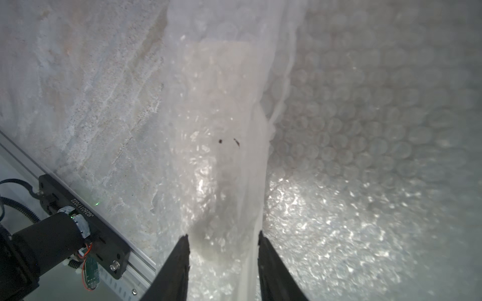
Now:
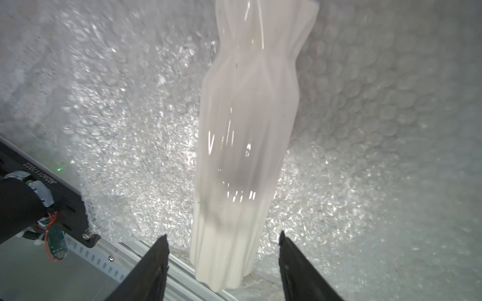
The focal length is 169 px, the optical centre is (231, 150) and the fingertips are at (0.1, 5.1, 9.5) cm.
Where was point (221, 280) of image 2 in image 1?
out of view
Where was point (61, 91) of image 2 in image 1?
[97, 139]
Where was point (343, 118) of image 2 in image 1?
[344, 141]
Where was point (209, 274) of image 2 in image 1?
out of view
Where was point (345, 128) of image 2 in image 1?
[349, 152]
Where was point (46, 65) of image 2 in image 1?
[88, 120]
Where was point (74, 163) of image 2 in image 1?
[106, 198]
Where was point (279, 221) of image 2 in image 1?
[293, 260]
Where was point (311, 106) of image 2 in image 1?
[305, 132]
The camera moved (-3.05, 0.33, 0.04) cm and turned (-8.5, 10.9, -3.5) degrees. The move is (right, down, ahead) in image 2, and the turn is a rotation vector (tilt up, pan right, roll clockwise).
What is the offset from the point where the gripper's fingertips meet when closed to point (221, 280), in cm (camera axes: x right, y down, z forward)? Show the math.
In image 1: out of view, so can't triangulate
Depth ≈ 13.2 cm
Right of the camera ≈ -0.8 cm
Down from the camera ≈ 9.5 cm
Offset = (right, down, depth) - fingertips = (-0.8, 9.5, 13.2) - (0.1, 5.1, 9.5) = (-0.9, 4.4, 3.7) cm
Between the fingers? no
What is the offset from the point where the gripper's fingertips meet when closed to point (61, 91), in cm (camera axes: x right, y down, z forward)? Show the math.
In image 1: (97, 139)
Lens distortion: small
Without the rotation = (97, 139) rotated by (8.5, -10.9, 3.5) degrees = (31, 97)
Disparity in x = 31 - 61 = -30 px
Pixels from centre = 31 - 231 = -200 px
Depth = (focal length * move right - pixels from centre * move ahead) / disparity = (169 * (-3.05) - (-200) * 0.04) / (-30) = (-515.45 - (-8)) / (-30) = -507.45 / (-30) = 16.9 cm
Right of the camera ≈ -17.1 cm
Down from the camera ≈ -5.5 cm
Offset = (right, down, depth) - fingertips = (-17.1, -5.5, 16.9) - (0.1, 5.1, 9.5) = (-17.2, -10.6, 7.4) cm
Between the fingers? no
